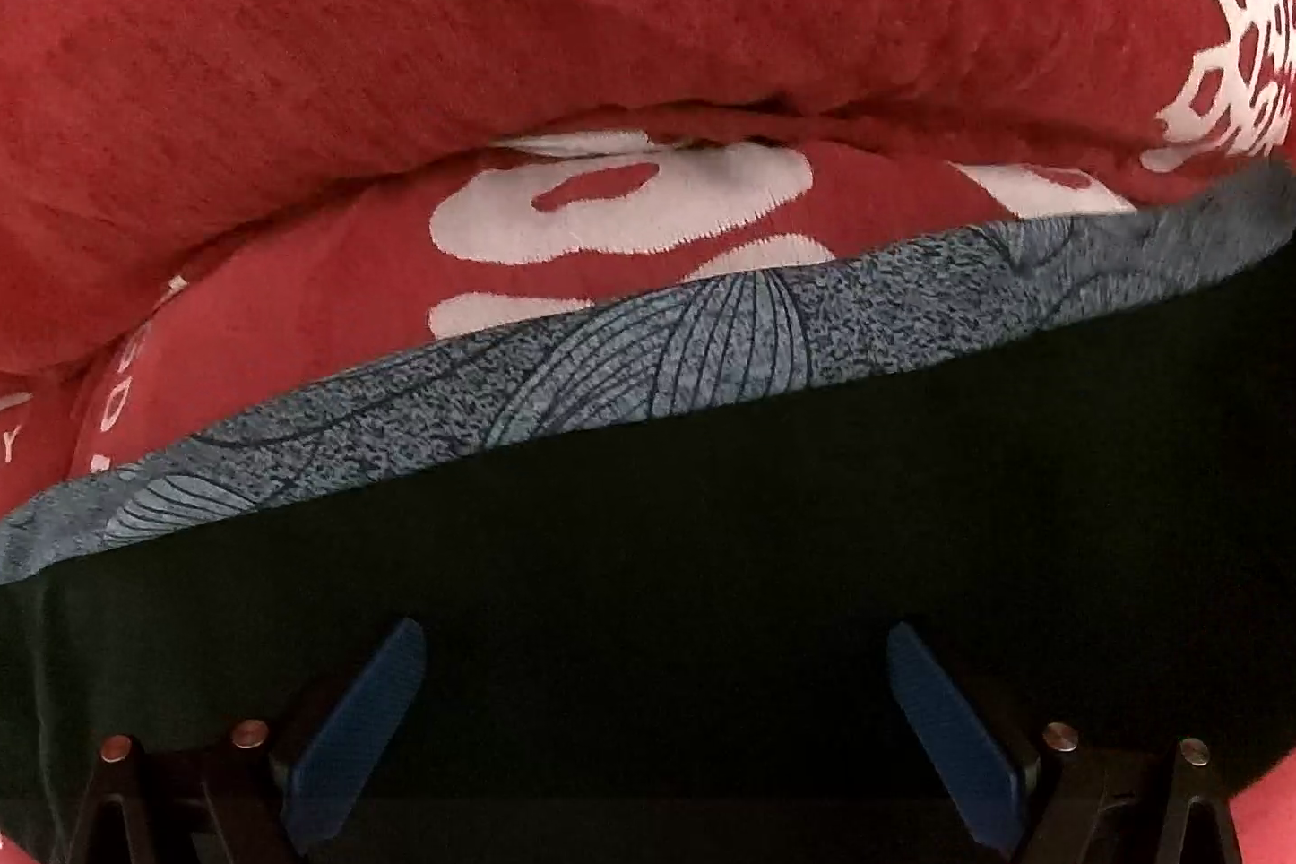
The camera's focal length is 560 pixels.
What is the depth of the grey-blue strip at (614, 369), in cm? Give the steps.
True span ≈ 2.9 cm
Edge pixels: (599, 305), (627, 424)
Span in pixels = √((627 - 599)² + (424 - 305)²) = 122 px
Depth = focal length × true span / span in pixels = 560 × 2.9 / 122 = 13.3 cm
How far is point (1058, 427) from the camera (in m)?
0.139
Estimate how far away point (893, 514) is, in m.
0.136
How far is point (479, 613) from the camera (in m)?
0.132
